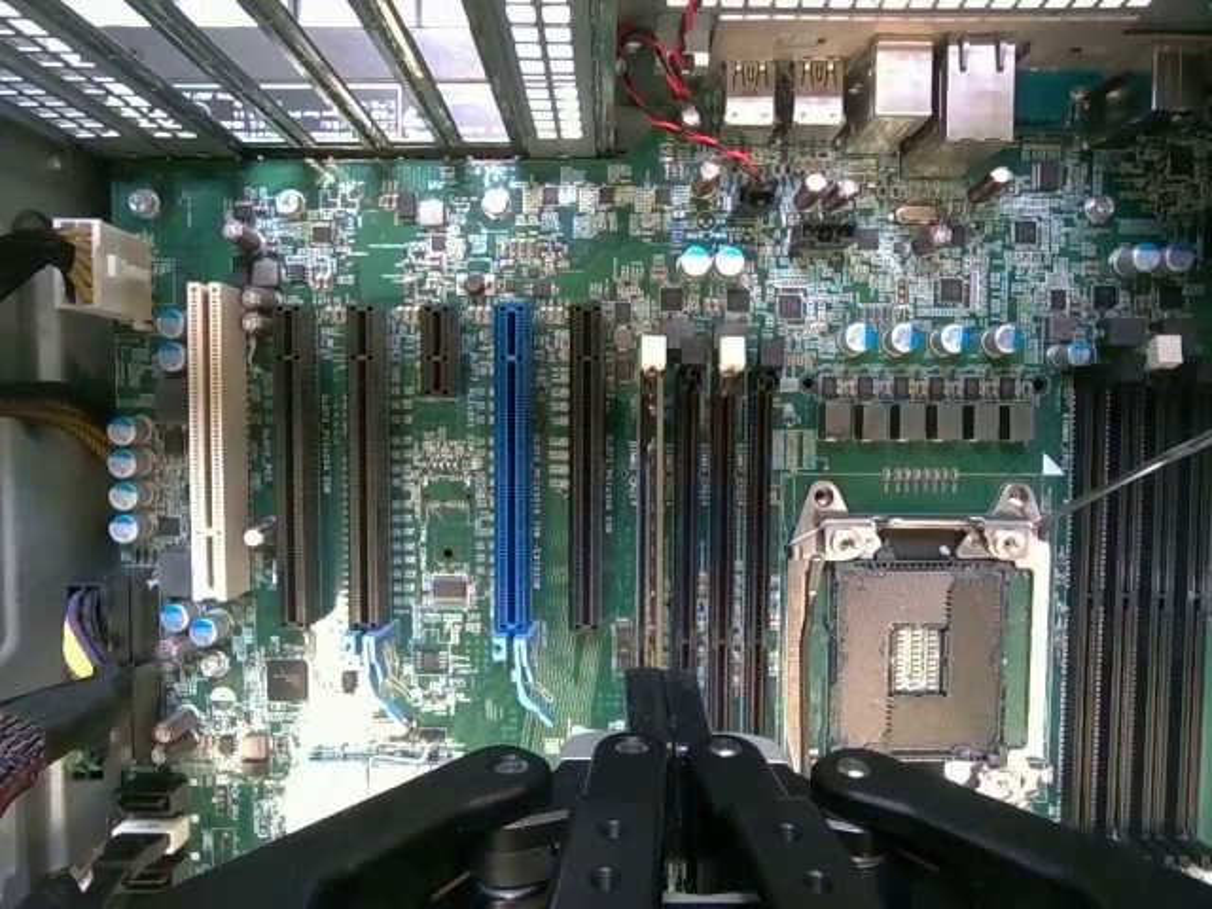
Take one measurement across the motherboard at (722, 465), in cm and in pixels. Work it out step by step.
True span: about 27.1 cm
Opposite edges: (116, 502), (1074, 444)
Span in pixels = sqrt((1074 - 116)^2 + (502 - 444)^2) = 960 px
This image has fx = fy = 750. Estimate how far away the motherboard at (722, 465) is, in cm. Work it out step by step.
Depth = focal length * true span / span in pixels = 750 * 27.1 / 960 = 21.2 cm
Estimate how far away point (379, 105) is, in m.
0.181
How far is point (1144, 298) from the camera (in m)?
0.211
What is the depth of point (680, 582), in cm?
21.3
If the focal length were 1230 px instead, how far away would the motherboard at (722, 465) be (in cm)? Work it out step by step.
Depth = focal length * true span / span in pixels = 1230 * 27.1 / 960 = 34.7 cm
